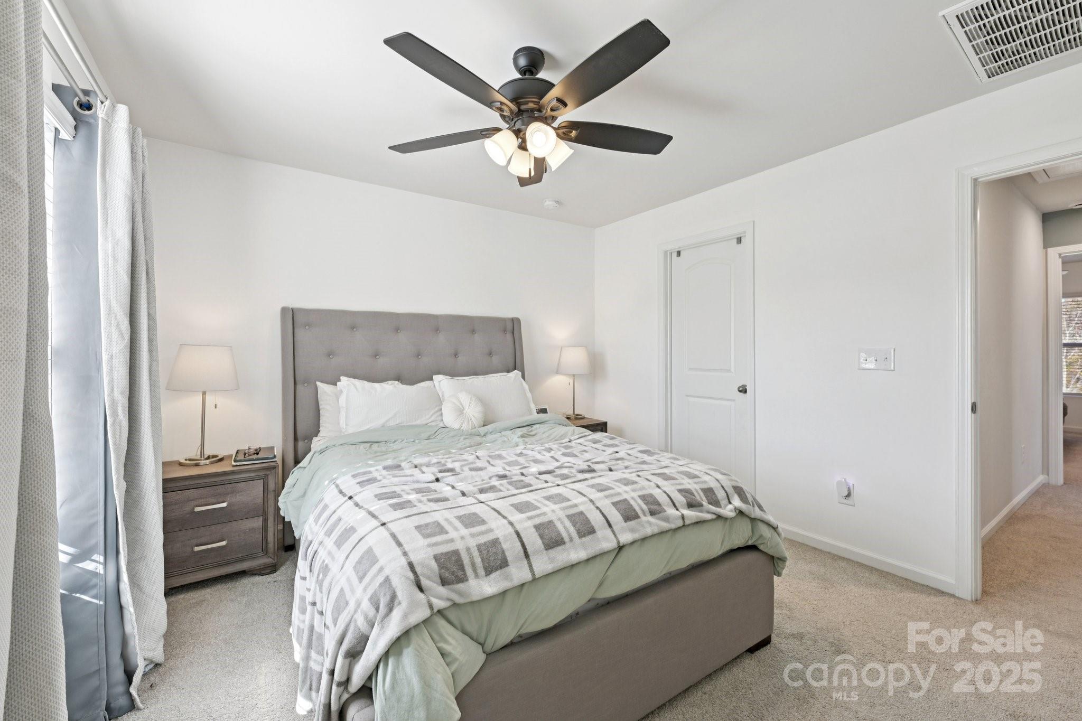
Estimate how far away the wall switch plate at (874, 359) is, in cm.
234.3
